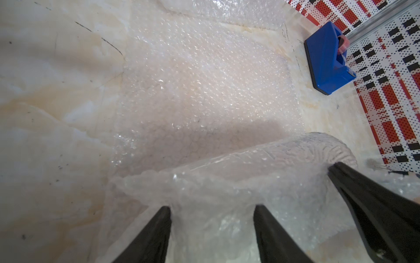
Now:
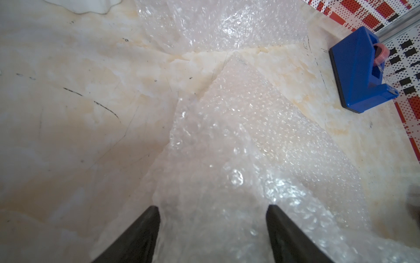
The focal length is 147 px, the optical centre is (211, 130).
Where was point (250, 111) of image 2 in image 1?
[234, 74]
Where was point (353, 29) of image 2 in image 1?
hidden
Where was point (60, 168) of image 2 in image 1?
[73, 82]
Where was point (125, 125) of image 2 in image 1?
[128, 62]
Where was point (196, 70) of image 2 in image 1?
[189, 32]
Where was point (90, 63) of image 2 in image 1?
[98, 7]
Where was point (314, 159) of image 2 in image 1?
[288, 121]
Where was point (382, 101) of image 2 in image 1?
[344, 82]
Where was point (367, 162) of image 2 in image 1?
[333, 133]
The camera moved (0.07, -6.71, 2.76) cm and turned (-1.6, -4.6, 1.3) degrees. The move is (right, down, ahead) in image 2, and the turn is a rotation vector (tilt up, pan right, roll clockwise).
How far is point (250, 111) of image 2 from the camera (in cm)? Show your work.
Same point in image 1: (234, 74)
Lens distortion: small
Without the rotation = (234, 74) rotated by (1.6, 4.6, -1.3) degrees = (245, 68)
Parallax in y = 68 - 111 = -43 px
Pixels from centre = 68 - 130 = -62 px
Depth = (focal length × move down - pixels from centre × move ahead) / parallax = (147 × (-6.71) - (-62) × 2.76) / (-43) = (-986.37 - (-171.12)) / (-43) = -815.25 / (-43) = 19.0 cm
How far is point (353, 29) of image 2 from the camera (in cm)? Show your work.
Same point in image 1: hidden, so can't triangulate
Depth ≈ 50.8 cm
